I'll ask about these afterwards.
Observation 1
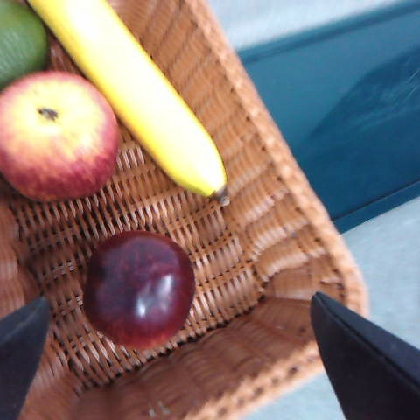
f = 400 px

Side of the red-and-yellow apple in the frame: left.
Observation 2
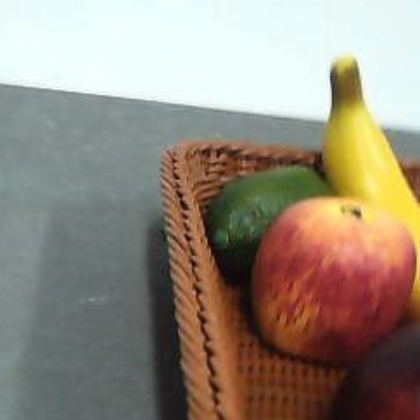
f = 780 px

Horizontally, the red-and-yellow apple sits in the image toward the right.
